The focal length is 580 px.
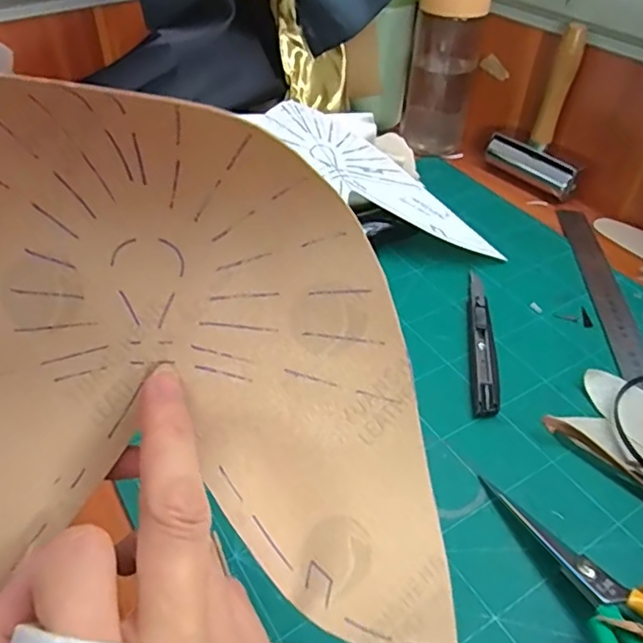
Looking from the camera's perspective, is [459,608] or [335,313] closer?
[335,313]

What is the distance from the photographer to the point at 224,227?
0.193m

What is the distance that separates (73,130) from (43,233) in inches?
1.50

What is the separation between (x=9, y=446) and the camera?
0.203 meters

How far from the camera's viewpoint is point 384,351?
0.677 ft

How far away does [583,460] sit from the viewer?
0.378 m

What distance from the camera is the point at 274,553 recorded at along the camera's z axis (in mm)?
207

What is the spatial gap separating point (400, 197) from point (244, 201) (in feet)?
1.204

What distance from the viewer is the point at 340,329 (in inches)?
8.04

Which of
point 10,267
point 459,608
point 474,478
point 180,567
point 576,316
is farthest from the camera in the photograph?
point 576,316

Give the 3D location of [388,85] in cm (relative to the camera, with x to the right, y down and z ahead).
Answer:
(7.8, -27.2, 67.4)

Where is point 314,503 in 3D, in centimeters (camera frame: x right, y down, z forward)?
(-0.3, 6.6, 21.2)

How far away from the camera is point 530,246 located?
547mm

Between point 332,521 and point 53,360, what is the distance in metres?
0.114

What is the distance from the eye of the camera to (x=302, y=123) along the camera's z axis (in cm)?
55.4

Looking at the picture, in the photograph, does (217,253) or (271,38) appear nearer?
(217,253)

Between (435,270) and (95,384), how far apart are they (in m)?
0.369

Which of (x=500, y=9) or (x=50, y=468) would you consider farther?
(x=500, y=9)

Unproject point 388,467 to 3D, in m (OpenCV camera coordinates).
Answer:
(0.025, 0.054, 0.216)

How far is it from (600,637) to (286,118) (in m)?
0.471

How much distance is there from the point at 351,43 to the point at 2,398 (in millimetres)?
556

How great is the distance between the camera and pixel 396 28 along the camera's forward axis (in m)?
0.631

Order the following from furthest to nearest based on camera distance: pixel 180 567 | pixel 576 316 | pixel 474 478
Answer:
pixel 576 316 > pixel 474 478 > pixel 180 567
